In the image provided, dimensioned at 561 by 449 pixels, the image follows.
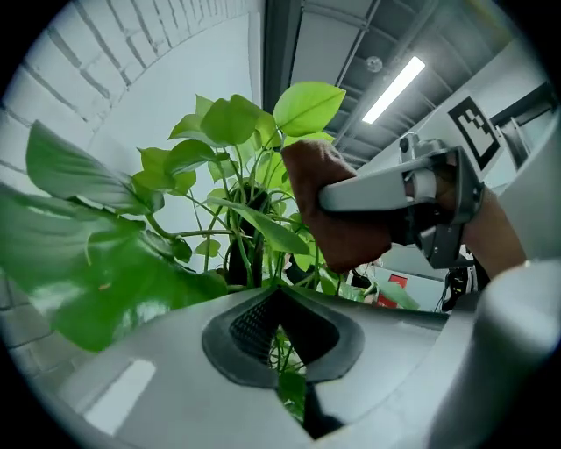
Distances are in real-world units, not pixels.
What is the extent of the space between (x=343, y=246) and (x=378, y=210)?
0.05m

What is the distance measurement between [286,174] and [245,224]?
0.23 metres

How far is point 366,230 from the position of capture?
0.11 m

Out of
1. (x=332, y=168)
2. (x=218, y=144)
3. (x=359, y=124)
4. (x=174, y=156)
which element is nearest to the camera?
(x=332, y=168)

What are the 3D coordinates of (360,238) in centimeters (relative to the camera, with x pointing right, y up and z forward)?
(7.5, -1.5, 11.1)

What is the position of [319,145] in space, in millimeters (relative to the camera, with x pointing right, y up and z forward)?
(35, 70, 108)

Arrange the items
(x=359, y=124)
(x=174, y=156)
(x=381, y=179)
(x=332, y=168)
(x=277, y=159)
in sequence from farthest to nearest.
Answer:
(x=359, y=124) → (x=277, y=159) → (x=174, y=156) → (x=332, y=168) → (x=381, y=179)

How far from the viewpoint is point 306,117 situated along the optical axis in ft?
0.78

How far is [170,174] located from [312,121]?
28.8cm

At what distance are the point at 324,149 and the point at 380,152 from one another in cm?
352.1

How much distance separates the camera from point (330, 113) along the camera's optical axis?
213mm

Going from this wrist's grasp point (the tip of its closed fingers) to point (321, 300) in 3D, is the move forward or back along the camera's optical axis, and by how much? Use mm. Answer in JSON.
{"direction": "back", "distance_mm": 31}

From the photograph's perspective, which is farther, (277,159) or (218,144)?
(277,159)

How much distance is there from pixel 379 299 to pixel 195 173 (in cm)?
288.7

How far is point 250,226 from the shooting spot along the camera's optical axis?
0.867 ft

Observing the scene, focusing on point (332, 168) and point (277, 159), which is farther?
point (277, 159)

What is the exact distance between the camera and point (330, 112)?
0.21m

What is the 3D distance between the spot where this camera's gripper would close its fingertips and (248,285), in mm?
143

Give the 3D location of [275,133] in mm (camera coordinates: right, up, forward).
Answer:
(-11, 199, 266)

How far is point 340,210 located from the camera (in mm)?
110

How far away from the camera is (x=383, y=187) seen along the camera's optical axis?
0.08 metres

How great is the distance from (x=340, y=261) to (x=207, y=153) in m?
0.20

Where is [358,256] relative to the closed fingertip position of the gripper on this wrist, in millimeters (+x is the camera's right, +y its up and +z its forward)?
(65, 21, 2)

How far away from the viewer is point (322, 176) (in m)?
0.11

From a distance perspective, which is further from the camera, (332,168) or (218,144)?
(218,144)

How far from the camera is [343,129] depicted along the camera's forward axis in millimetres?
2011

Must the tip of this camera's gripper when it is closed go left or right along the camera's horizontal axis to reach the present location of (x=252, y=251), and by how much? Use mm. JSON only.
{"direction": "left", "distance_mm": 62}
